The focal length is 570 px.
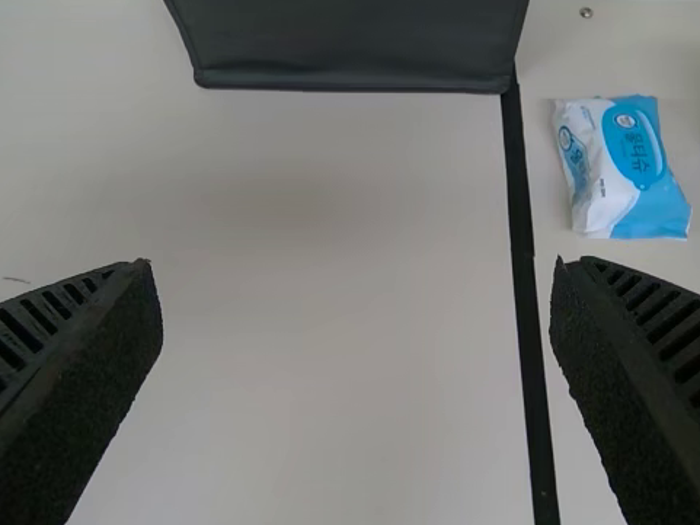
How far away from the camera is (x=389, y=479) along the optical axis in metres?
0.40

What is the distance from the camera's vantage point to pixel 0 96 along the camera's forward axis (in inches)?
21.67

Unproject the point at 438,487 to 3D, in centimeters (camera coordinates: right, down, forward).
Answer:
(6.2, 15.6, 39.8)

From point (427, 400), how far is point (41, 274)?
0.32 metres

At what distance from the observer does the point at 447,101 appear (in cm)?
52.2

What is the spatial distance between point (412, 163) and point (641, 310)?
41.9 cm

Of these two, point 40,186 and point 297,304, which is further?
point 40,186

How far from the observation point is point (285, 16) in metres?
0.46

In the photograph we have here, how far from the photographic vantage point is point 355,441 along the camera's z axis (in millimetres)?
413

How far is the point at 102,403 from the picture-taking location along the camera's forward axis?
0.310 feet

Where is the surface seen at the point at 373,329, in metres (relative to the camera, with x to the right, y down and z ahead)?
(0.019, 0.051, 0.443)

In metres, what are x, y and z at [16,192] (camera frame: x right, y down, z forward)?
(-0.285, -0.060, 0.509)

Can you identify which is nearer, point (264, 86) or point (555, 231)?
point (555, 231)

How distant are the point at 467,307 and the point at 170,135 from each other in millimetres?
303

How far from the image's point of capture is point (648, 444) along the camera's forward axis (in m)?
0.07

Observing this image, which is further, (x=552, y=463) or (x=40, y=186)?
(x=40, y=186)

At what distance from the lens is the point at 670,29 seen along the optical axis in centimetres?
54.5

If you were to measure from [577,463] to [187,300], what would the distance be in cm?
31.6

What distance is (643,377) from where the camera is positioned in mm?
76

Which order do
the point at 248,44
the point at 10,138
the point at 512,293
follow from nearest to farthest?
the point at 512,293, the point at 248,44, the point at 10,138

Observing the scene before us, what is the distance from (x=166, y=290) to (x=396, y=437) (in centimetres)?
21.2

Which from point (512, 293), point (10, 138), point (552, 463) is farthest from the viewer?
point (10, 138)

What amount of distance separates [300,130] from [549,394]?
0.31 metres
